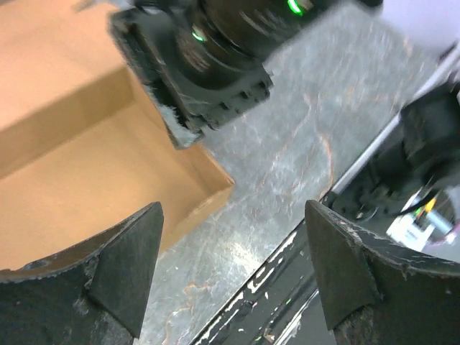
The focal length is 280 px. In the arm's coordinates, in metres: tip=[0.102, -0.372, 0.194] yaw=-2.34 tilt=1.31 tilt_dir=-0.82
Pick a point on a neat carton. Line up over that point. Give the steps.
Neat carton: at (88, 154)
Spot straight below the gripper: (206, 255)
Offset right in the image ≈ -0.144 m
Offset up in the image ≈ 0.113 m
Image right, in the arm's axes = (cos(yaw), sin(yaw)) = (cos(-2.34), sin(-2.34)) = (-0.696, -0.718)
Image up, in the arm's axes = (-sin(yaw), cos(yaw)) = (0.718, -0.696)
Move = offset right × image right + offset up × image up = -0.144 × (-0.696, -0.718) + 0.113 × (0.718, -0.696) = (0.181, 0.025) m
Goal = tip + move = (0.102, -0.372) + (0.181, 0.025) = (0.283, -0.347) m
Distance to move = √(0.181² + 0.025²) = 0.183 m
Lined up to begin with (within 0.02 m)? 0.183 ≥ 0.02, so no
